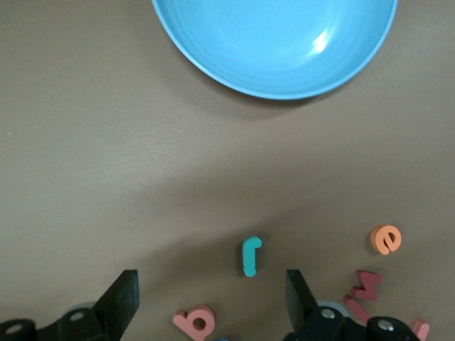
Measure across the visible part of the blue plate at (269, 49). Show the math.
Real size ≈ 16.3 cm
Opposite edges: (180, 49), (377, 49)
Size in the image = 377 − 180 = 197 px
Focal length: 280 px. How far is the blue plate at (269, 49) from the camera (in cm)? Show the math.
Distance from the camera = focal length × real size / size in the image = 280 × 16.3 / 197 = 23.2 cm
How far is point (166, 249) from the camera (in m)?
0.23
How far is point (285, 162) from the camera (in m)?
0.24
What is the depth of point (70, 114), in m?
0.22
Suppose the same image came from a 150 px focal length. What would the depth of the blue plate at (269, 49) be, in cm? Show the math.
Distance from the camera = focal length × real size / size in the image = 150 × 16.3 / 197 = 12.4 cm
